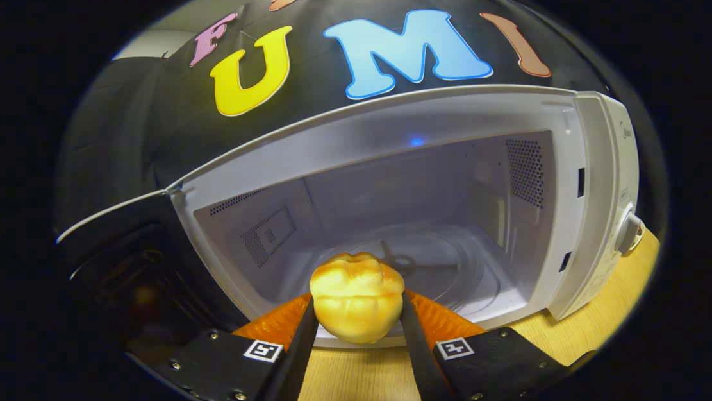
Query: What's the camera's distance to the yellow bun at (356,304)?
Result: roughly 10.6 cm
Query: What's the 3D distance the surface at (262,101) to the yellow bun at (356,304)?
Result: roughly 53.8 cm
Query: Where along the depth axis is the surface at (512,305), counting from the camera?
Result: roughly 13.0 cm
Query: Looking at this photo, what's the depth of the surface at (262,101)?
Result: roughly 43.6 cm
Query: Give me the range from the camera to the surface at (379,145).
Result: roughly 9.7 cm
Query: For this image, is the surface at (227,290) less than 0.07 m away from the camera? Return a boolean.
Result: false
